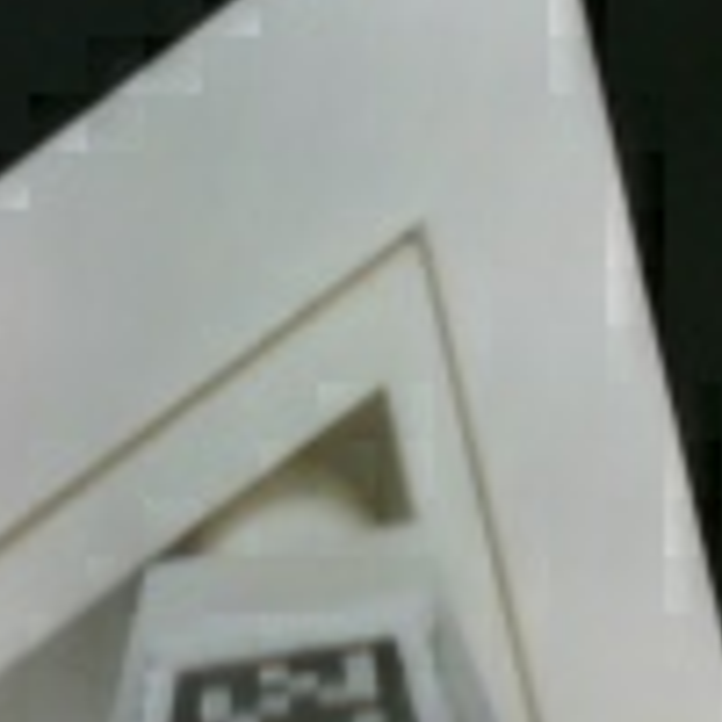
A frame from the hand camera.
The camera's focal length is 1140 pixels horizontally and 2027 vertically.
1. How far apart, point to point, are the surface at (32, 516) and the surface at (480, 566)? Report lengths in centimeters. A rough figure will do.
Roughly 5 centimeters.
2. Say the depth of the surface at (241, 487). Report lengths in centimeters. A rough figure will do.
12 centimeters or so.
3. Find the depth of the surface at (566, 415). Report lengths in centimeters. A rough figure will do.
Maybe 13 centimeters.
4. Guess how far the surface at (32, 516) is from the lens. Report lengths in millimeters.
The surface at (32, 516) sits about 121 millimeters away.
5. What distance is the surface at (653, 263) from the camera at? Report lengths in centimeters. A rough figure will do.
Roughly 15 centimeters from the viewpoint.
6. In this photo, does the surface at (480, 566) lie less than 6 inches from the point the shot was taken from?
Yes
